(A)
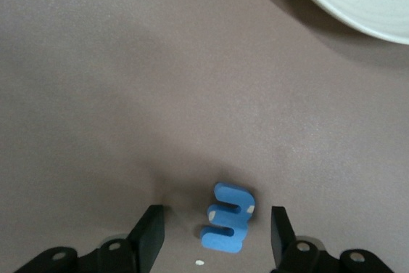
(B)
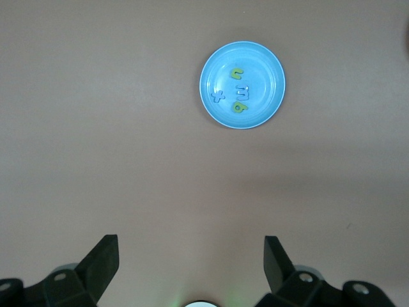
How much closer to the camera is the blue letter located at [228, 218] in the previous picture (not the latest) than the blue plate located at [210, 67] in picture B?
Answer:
42.8 cm.
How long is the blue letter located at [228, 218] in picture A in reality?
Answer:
3.7 cm.
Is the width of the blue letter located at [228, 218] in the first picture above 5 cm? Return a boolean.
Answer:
False
